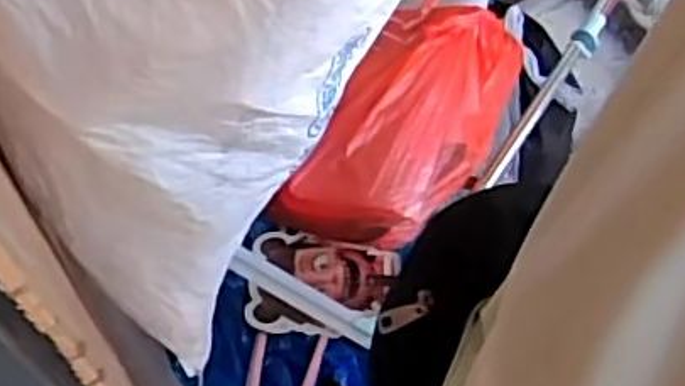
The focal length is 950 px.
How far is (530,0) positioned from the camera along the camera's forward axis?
1692 millimetres

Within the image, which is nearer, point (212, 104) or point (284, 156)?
point (212, 104)

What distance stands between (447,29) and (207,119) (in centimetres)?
61.8

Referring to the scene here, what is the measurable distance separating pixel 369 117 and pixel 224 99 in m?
0.570

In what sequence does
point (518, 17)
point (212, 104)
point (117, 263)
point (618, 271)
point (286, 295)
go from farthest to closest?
point (518, 17) → point (286, 295) → point (117, 263) → point (212, 104) → point (618, 271)

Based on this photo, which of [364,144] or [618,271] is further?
[364,144]

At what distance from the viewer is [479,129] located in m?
1.226

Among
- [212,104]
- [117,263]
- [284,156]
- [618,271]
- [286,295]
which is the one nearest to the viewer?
[618,271]

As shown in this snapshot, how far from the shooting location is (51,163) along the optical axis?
74.7cm

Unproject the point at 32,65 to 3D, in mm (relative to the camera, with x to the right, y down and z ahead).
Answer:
(-203, -84, 615)

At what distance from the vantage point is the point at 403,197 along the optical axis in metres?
1.161

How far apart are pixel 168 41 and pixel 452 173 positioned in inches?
26.49

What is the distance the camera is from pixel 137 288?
36.07 inches

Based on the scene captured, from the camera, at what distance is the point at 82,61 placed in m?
0.598

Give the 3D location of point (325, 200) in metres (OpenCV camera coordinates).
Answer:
(-0.022, 0.010, 1.202)

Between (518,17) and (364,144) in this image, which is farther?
(518,17)

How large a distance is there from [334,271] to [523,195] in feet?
2.202

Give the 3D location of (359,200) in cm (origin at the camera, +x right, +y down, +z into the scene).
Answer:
(2.1, 0.9, 117.0)

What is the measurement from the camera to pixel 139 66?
23.49 inches

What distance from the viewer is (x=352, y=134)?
1.211 meters

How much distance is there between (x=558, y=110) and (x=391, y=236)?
0.444 m

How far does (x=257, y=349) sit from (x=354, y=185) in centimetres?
23.3

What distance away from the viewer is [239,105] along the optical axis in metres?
0.664
